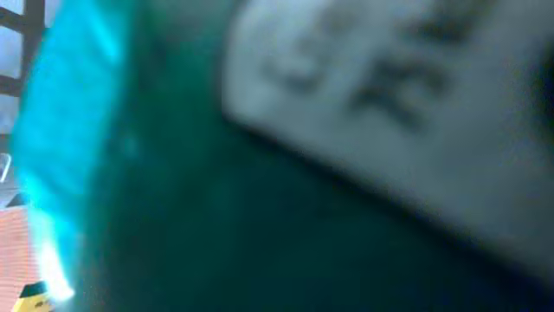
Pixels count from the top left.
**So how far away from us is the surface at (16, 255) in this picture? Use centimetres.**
27.3

